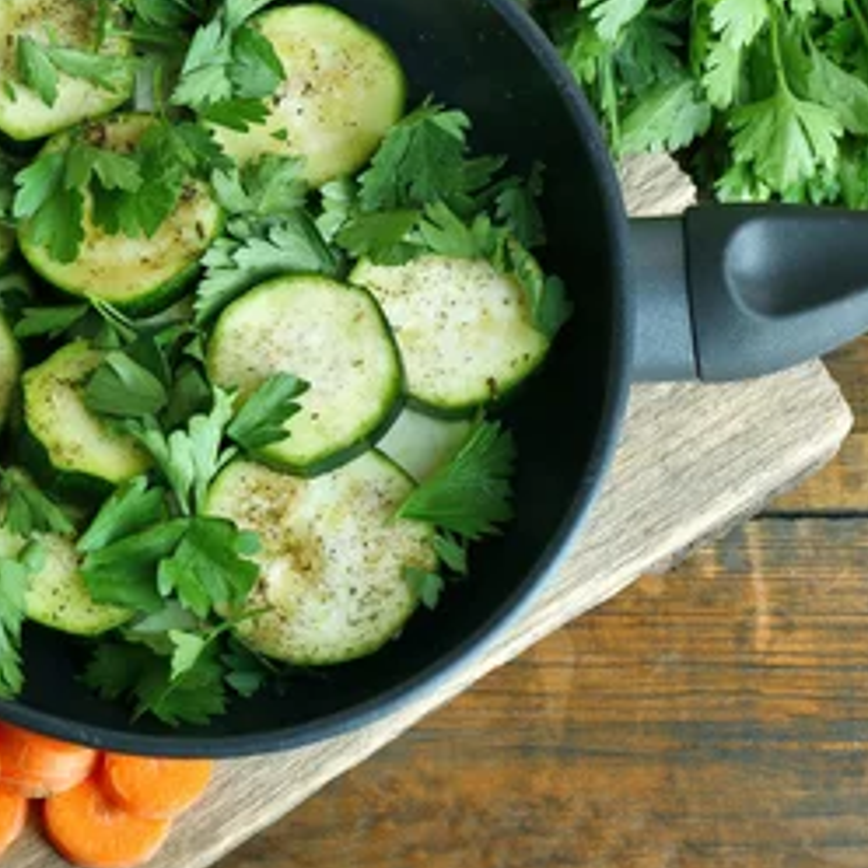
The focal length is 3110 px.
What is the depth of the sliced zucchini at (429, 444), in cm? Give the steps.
Opposite edges: (468, 420), (413, 481)
True size ≈ 2.1 cm
Size in pixels = √((468 - 413)² + (481 - 420)²) = 82 px
Depth = focal length · true size / size in pixels = 3110 · 2.1 / 82 = 79.6 cm
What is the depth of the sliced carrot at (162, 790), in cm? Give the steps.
Opposite edges: (96, 773), (210, 782)
True size ≈ 2.9 cm
Size in pixels = √((210 - 96)² + (782 - 773)²) = 114 px
Depth = focal length · true size / size in pixels = 3110 · 2.9 / 114 = 79.1 cm
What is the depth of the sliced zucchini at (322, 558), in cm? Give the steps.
Opposite edges: (207, 492), (411, 492)
True size ≈ 5.0 cm
Size in pixels = 411 - 207 = 204 px
Depth = focal length · true size / size in pixels = 3110 · 5.0 / 204 = 76.2 cm
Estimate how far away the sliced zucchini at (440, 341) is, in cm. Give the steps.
Opposite edges: (421, 255), (495, 401)
True size ≈ 4.1 cm
Size in pixels = √((495 - 421)² + (401 - 255)²) = 164 px
Depth = focal length · true size / size in pixels = 3110 · 4.1 / 164 = 77.7 cm
